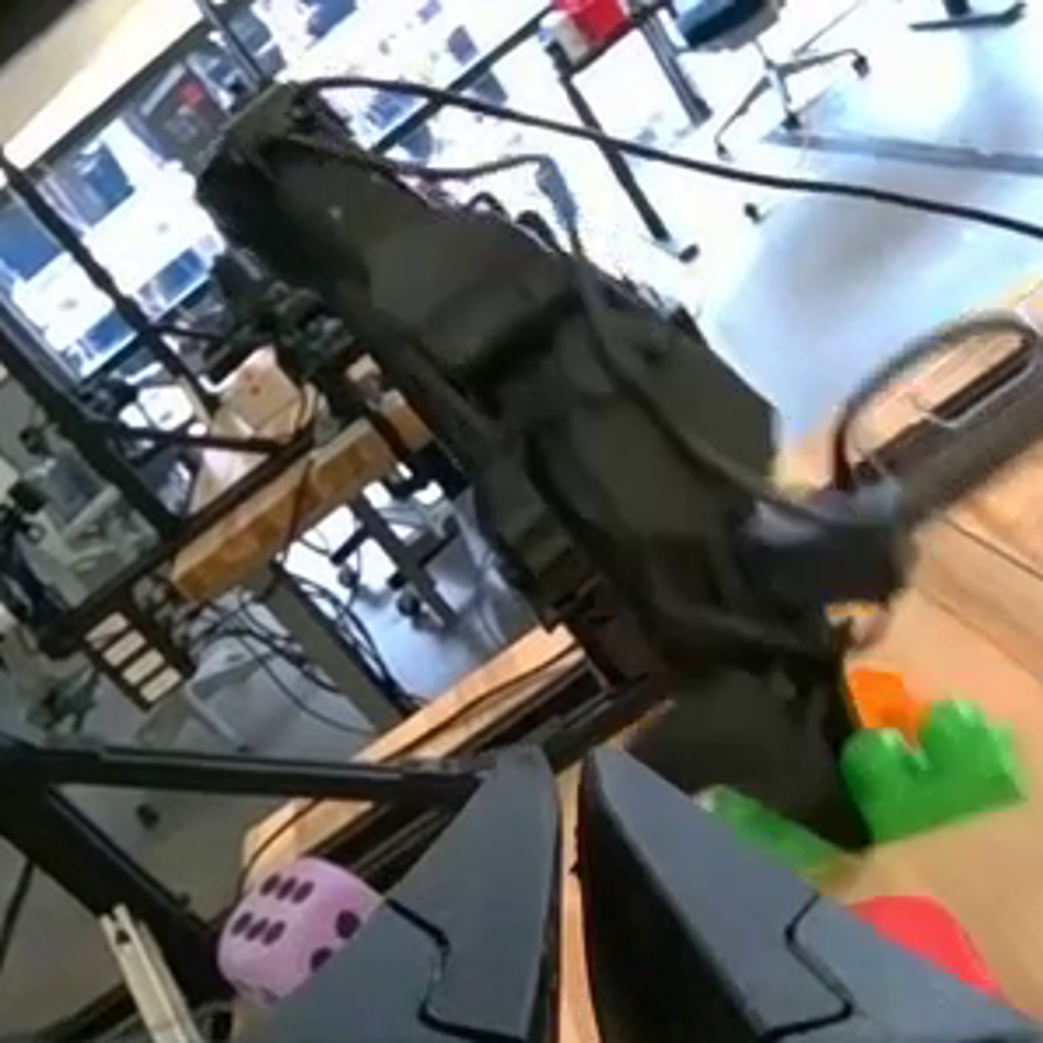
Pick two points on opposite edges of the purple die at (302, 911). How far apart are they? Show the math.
True size ≈ 8.9 cm
Endpoints: (232, 982), (346, 868)
Apparent size = √((346 - 232)² + (982 - 868)²) = 161 px
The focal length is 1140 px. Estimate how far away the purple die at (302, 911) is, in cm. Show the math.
Distance = focal length · true size / apparent size = 1140 · 8.9 / 161 = 63.0 cm
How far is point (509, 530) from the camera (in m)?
0.648
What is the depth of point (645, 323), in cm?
40.0
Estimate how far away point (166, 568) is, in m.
1.825
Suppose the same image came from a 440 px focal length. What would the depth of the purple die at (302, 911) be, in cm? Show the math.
Distance = focal length · true size / apparent size = 440 · 8.9 / 161 = 24.3 cm
